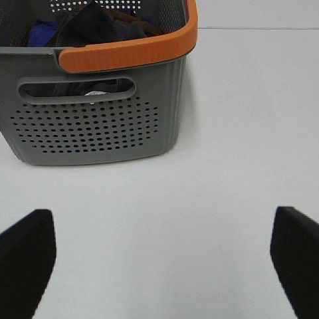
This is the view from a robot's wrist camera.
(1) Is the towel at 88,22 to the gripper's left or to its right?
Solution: left
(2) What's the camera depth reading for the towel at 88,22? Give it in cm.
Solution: 49.9
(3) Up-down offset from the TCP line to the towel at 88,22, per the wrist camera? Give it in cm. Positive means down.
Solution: -6.8
